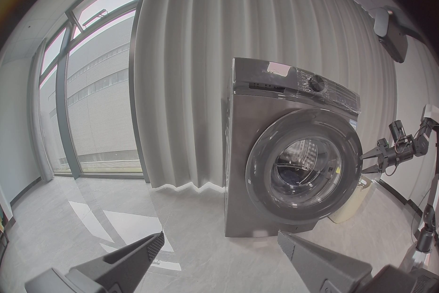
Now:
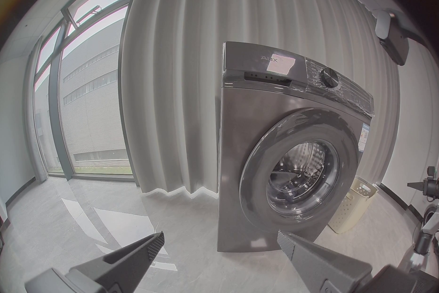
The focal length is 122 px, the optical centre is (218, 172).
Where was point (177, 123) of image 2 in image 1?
[186, 122]
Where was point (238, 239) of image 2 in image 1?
[244, 224]
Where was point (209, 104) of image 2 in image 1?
[215, 105]
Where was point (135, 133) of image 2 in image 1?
[146, 132]
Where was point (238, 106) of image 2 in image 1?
[244, 109]
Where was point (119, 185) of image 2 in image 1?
[129, 181]
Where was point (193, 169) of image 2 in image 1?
[201, 165]
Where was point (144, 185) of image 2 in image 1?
[154, 180]
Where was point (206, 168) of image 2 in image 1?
[213, 163]
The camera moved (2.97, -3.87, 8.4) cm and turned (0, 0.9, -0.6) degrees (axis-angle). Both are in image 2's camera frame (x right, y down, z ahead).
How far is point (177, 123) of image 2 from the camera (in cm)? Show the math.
Match in image 1: (186, 122)
Lens distortion: small
Without the rotation = (186, 122) rotated by (0, -0.9, 0.6) degrees = (184, 121)
Shift in x = 184 − 177 = 7 px, too small to triangulate
Estimated depth ≈ 78.5 cm
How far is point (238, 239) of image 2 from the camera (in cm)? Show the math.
Match in image 1: (244, 224)
Lens distortion: too large to triangulate
Estimated depth ≈ 50.5 cm
